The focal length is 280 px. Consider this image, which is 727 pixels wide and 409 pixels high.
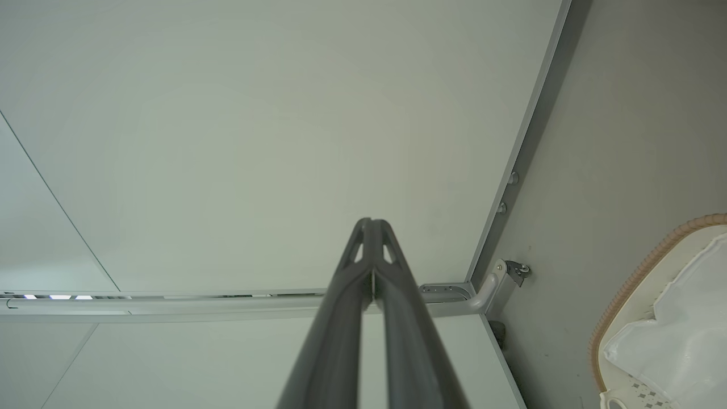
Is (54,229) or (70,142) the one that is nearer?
(70,142)

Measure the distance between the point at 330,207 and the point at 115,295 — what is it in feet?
2.300

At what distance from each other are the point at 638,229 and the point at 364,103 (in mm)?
517

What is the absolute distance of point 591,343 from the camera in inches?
14.10

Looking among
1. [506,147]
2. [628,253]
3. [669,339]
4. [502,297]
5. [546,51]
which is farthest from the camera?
[502,297]

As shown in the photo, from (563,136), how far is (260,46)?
2.053 ft

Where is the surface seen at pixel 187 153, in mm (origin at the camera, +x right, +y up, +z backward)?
(-373, 107, -584)

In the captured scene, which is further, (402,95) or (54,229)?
(54,229)

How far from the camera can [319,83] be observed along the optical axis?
21.26 inches

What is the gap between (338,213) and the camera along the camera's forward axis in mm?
715

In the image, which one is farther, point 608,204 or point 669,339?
point 608,204

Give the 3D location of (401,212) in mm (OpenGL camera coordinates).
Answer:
(99, -22, -728)

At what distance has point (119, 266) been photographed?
0.739 metres

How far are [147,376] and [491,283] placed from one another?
2.820ft

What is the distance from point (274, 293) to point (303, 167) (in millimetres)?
440

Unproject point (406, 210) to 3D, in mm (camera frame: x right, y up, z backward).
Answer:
(112, -17, -725)

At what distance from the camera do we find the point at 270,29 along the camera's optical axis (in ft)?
1.586

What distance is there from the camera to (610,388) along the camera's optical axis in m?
0.343

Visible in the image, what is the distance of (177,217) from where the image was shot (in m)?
0.668

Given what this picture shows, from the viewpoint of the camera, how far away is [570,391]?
0.558 meters

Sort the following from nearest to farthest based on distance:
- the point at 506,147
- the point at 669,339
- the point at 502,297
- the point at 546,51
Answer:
the point at 669,339 < the point at 546,51 < the point at 506,147 < the point at 502,297

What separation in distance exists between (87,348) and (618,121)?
1.233 metres

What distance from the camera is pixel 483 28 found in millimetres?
499
